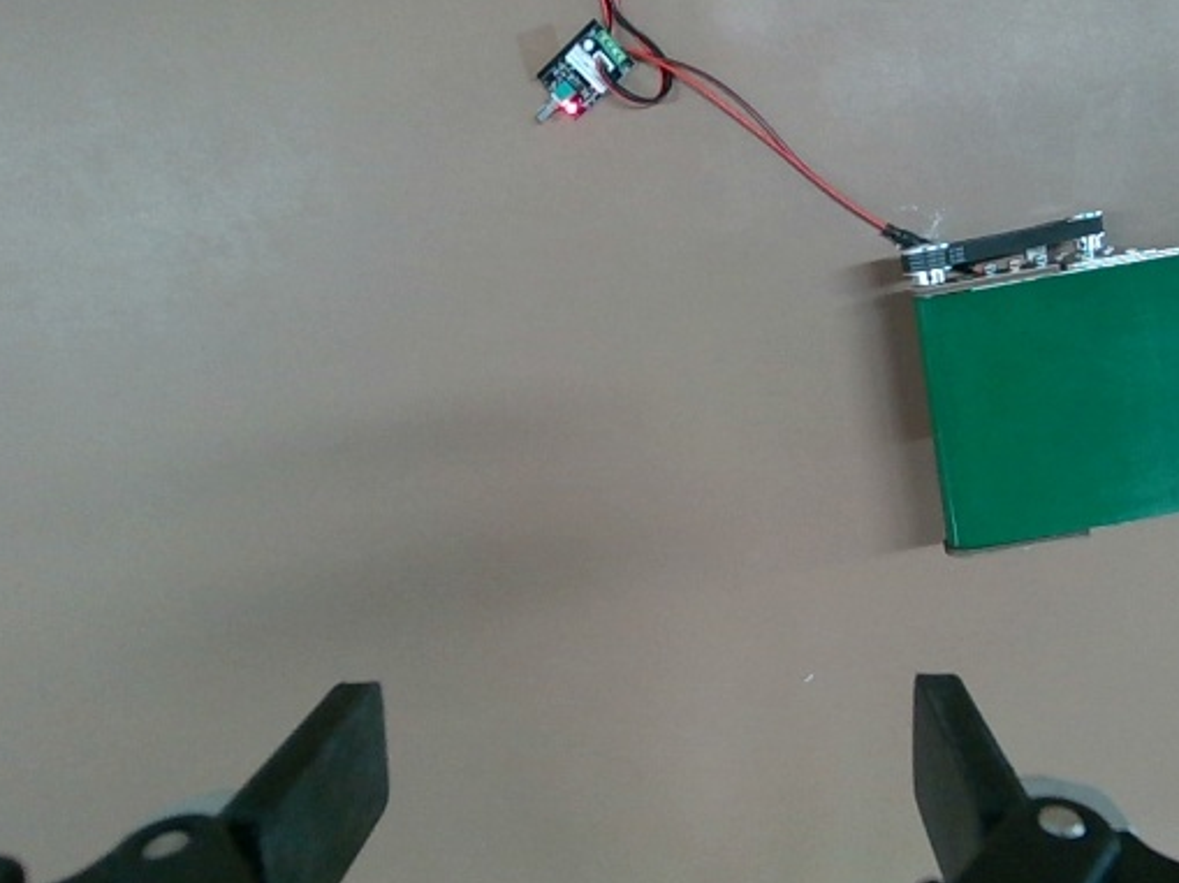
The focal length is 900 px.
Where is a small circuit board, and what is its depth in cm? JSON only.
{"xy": [594, 59], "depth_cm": 53.0}
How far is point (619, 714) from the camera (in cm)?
61.1
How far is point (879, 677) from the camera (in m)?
0.606
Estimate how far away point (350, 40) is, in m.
0.537
